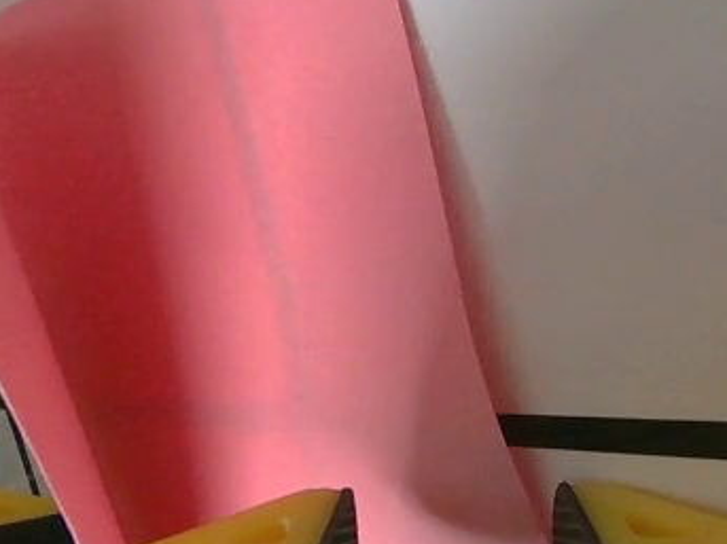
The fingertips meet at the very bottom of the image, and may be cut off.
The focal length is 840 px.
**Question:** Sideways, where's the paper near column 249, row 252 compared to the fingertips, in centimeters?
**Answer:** 2.8 left

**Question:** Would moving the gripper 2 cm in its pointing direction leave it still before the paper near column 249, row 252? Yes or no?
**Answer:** yes

